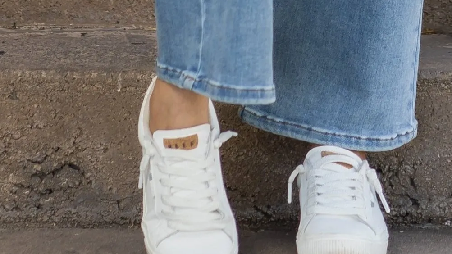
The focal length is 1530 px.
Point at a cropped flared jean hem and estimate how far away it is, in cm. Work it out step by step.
Location: (326, 133)
Endpoints: (243, 120), (413, 138)
Apparent span = √((413 − 243)² + (138 − 120)²) = 171 px
Real span ≈ 19.5 cm
Depth = focal length × real span ÷ apparent span = 1530 × 19.5 ÷ 171 = 174.5 cm
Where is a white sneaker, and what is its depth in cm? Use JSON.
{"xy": [187, 203], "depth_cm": 161.3}
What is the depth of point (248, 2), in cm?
149.5
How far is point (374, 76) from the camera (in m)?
1.717
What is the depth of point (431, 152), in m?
1.828
